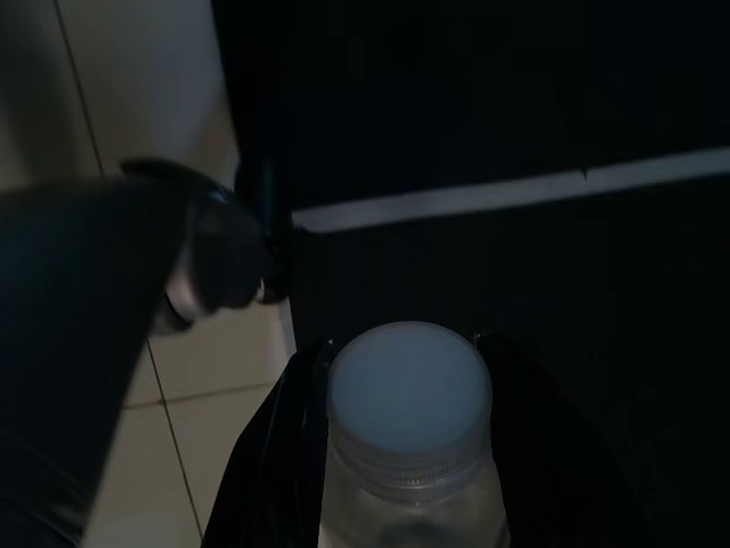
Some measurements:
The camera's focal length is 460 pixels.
Viewing this photo on a small screen that starts at the top and scrolls down, which of the frosted plastic bottle at (412, 480) or the white cap at (408, 383) comes into view first?
(A) the frosted plastic bottle (B) the white cap
-> (B)
Suppose the picture is drawn on a screen starting at its top row. Which shows up first, the white cap at (408, 383) or the frosted plastic bottle at (412, 480)?
(A) the frosted plastic bottle (B) the white cap
-> (B)
